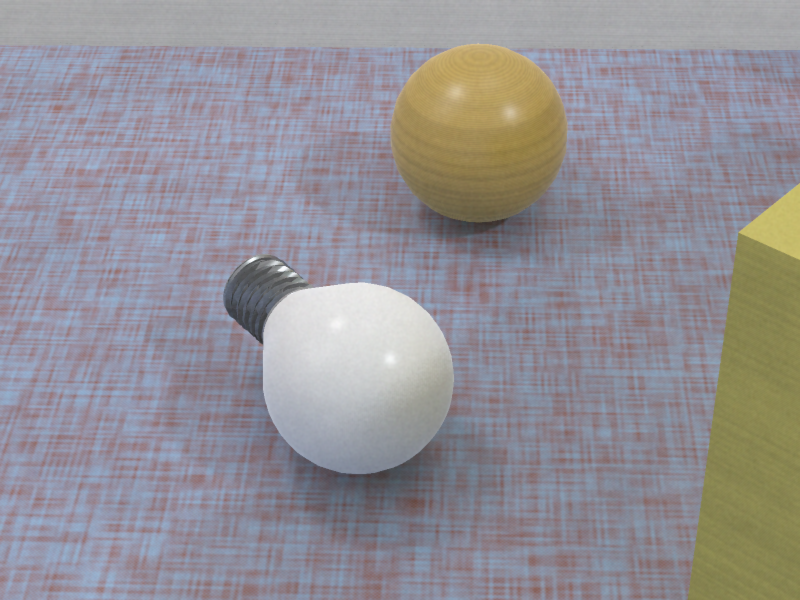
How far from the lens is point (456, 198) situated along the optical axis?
586 mm

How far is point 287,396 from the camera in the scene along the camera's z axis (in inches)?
18.88

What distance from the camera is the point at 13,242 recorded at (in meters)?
0.612

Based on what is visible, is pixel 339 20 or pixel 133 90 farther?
pixel 339 20

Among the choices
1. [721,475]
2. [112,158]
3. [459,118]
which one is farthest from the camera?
[112,158]

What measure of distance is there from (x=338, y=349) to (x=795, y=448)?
171 mm

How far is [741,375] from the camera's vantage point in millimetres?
337

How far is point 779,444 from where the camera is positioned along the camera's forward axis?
1.112 ft

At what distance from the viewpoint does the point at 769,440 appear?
0.340 metres

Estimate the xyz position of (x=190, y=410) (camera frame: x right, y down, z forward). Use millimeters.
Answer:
(-70, 37, 535)

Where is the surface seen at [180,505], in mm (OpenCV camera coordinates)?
(-68, 64, 500)

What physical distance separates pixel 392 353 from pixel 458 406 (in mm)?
66

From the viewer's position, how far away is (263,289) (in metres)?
0.522

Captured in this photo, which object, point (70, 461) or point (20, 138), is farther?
point (20, 138)

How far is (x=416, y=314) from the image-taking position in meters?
0.488

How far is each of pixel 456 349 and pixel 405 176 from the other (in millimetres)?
77

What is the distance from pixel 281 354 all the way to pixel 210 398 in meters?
0.065

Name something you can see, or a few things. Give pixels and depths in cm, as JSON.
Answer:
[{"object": "bulb", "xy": [344, 365], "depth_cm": 47.2}]
